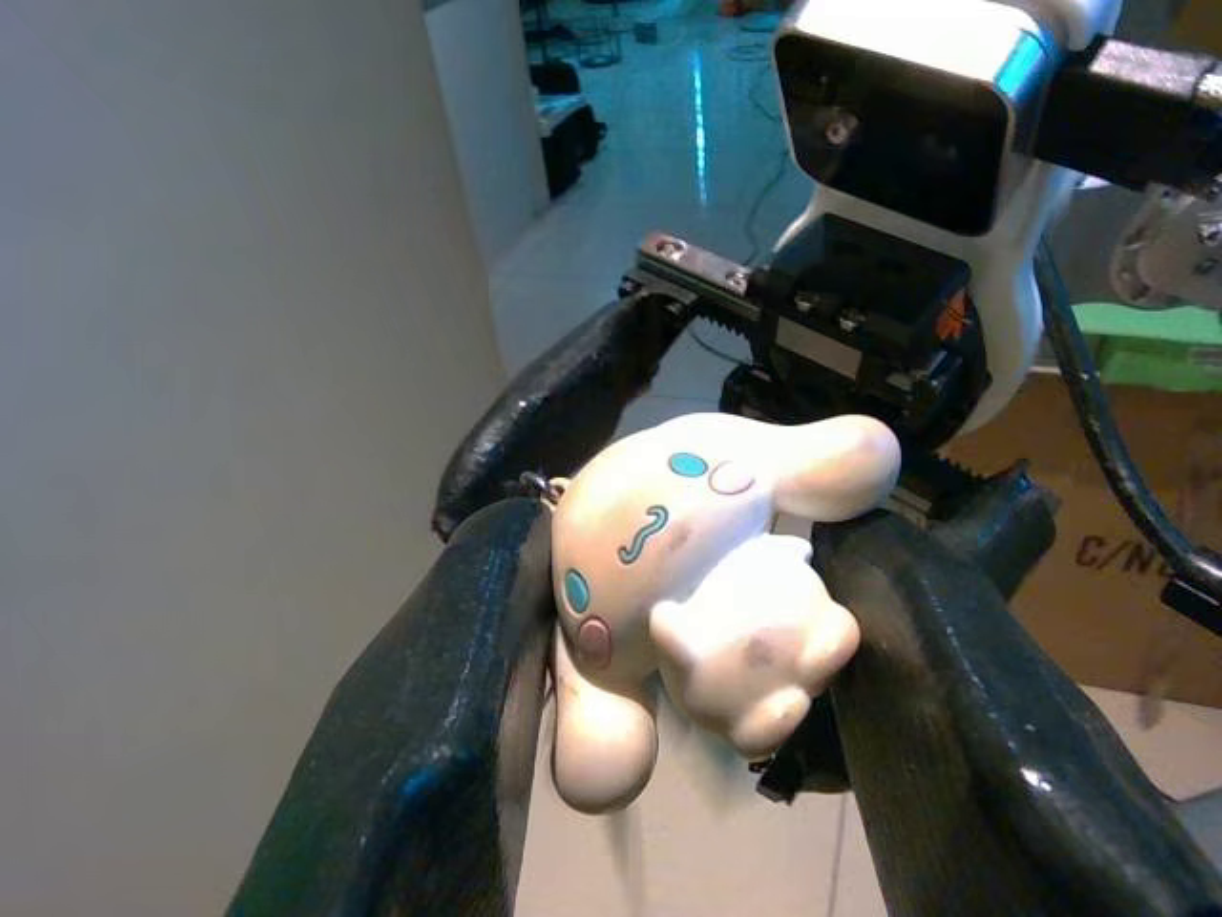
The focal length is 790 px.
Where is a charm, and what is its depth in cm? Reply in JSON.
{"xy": [676, 583], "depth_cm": 8.4}
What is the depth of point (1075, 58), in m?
0.12
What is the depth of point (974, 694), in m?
0.06
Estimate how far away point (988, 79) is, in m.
0.11
